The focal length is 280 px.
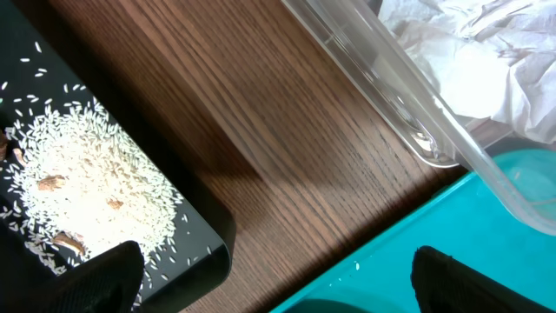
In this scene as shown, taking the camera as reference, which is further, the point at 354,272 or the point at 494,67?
the point at 354,272

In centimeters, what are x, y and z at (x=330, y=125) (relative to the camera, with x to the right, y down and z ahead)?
(3.6, -2.3, 20.0)

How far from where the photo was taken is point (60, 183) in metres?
0.226

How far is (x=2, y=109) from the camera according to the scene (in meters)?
0.215

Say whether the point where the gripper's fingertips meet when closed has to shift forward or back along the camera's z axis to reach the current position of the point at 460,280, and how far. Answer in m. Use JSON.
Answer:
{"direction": "back", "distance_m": 0.024}

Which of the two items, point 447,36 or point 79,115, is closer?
point 447,36

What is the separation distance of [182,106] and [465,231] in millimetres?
227

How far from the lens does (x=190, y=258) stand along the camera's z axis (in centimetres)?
23.4

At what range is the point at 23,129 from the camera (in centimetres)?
21.8

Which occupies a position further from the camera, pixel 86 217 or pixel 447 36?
pixel 86 217

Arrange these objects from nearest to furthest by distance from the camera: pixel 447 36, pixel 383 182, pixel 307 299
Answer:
pixel 447 36 → pixel 383 182 → pixel 307 299

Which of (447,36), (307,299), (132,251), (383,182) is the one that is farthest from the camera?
(307,299)

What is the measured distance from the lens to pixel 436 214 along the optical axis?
0.205m

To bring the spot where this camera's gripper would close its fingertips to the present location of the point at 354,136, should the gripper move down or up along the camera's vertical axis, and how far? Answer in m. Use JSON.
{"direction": "up", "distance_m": 0.048}

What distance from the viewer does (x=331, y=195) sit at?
8.33 inches

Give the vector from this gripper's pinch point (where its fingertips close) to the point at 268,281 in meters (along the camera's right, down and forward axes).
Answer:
(-0.008, 0.069, 0.139)

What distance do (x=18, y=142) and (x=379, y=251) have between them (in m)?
0.295

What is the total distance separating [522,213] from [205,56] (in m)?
0.192

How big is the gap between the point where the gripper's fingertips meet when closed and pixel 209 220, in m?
0.107

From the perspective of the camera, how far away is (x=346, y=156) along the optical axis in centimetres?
20.4

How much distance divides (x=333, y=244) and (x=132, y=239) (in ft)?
0.540

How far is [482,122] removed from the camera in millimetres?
184

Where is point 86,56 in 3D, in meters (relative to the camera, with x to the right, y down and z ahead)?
(-0.142, -0.075, 0.205)

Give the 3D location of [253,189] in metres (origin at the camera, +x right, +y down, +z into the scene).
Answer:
(-0.020, 0.025, 0.216)

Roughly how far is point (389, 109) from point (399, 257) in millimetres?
114

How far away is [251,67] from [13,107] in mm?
187

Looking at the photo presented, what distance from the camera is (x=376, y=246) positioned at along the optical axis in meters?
0.213
